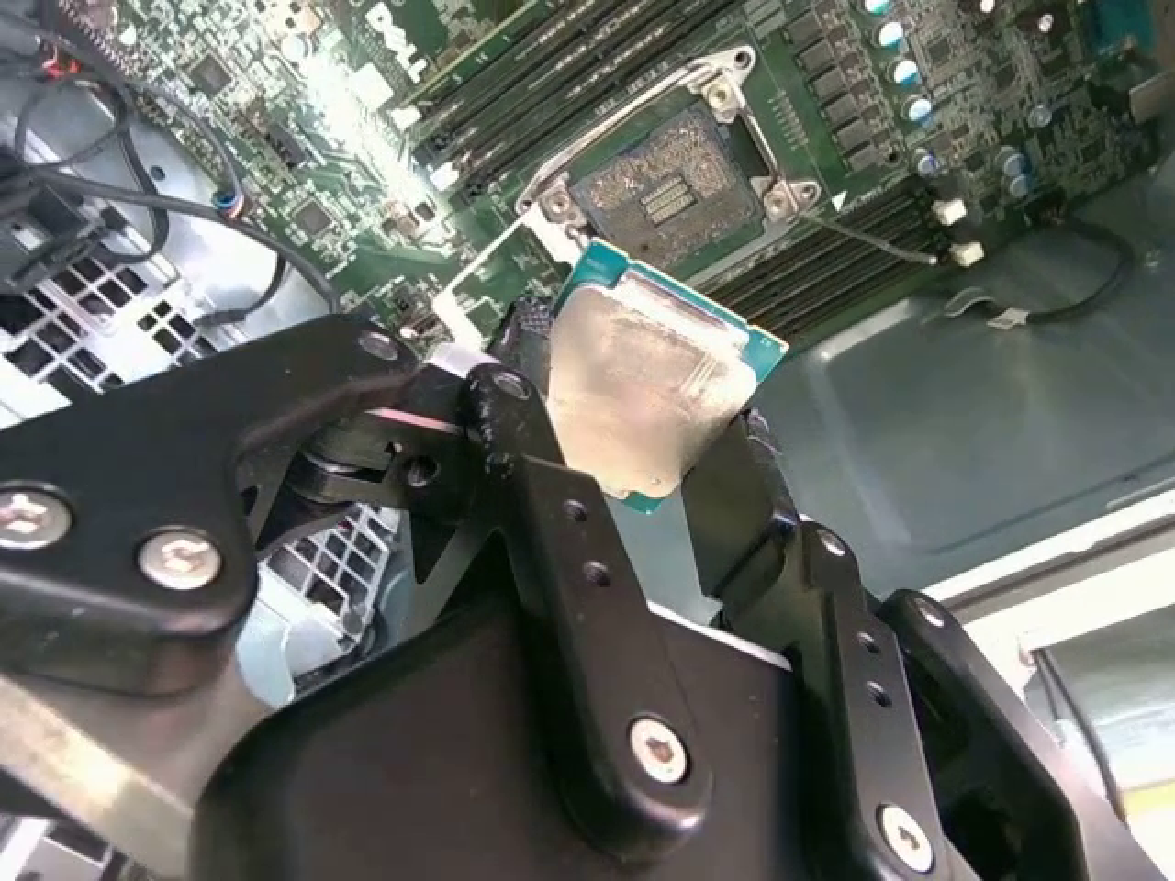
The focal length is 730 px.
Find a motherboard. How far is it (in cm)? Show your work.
Location: (805, 156)
Edges: (243, 172), (1133, 172)
Size in pixels = 1133 - 243 = 890 px
True size ~ 34.0 cm
Distance = focal length * true size / size in pixels = 730 * 34.0 / 890 = 27.9 cm
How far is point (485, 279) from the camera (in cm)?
30.4
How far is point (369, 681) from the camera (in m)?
0.06
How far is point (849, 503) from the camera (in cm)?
24.7
